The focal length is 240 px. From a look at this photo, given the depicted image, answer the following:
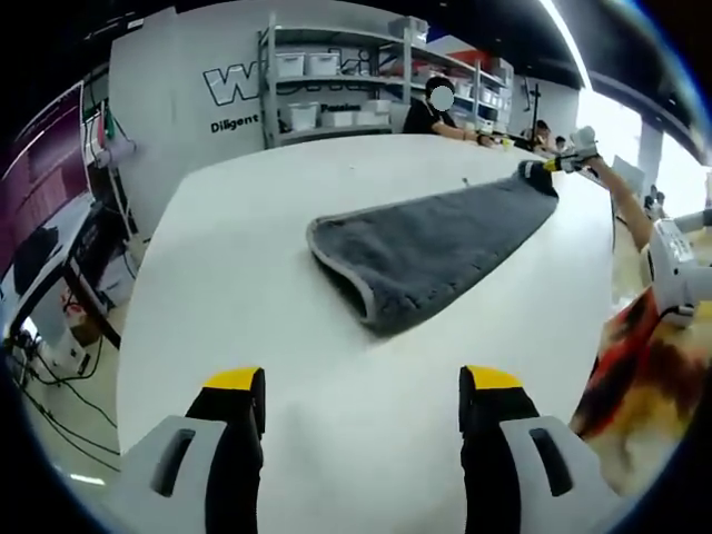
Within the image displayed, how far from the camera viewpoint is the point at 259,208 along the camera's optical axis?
38.0cm

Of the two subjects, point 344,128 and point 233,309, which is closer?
point 233,309

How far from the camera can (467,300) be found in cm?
20.9

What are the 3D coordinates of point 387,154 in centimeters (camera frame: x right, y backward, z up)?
(8.8, -69.4, 36.2)

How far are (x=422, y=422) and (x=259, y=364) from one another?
0.125 meters

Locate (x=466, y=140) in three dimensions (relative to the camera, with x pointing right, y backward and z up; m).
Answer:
(0.643, -1.176, 0.764)

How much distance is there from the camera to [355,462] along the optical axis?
10.6cm

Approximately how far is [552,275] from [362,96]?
320.5cm

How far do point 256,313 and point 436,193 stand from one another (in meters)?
0.379

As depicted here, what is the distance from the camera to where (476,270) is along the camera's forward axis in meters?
0.221

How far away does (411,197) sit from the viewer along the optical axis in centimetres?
40.1

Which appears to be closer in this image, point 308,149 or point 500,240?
point 500,240

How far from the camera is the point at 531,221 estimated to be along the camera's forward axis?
0.324 metres

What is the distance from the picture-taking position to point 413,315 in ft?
0.598

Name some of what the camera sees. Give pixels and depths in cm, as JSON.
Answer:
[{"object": "white table", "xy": [245, 223], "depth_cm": 34.0}]

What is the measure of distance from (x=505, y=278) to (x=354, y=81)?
3172 millimetres

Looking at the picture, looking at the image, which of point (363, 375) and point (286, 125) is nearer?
point (363, 375)

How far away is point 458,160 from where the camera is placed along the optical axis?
2.237 feet
